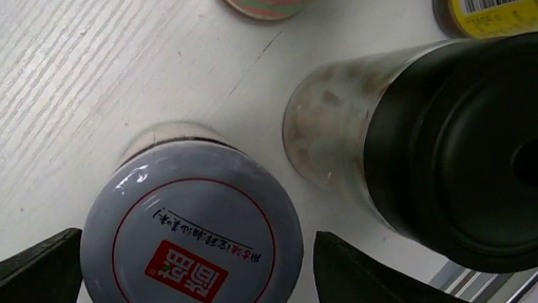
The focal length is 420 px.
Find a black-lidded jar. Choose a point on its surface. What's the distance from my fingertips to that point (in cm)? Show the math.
Where the fingertips would meet: at (197, 238), depth ≈ 14.9 cm
Black-lidded jar: at (437, 135), depth ≈ 9.7 cm
Ahead = object depth − fingertip depth = 9.7 − 14.9 = -5.2 cm
Right of the fingertips ≈ 5.9 cm
Down from the fingertips ≈ -3.0 cm
Distance = √(ahead² + right² + down²) = √((-5.2)² + 5.9² + (-3.0)²) = 8.4 cm
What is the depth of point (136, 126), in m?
0.195
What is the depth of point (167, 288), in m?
0.112
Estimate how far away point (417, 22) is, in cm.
20.0
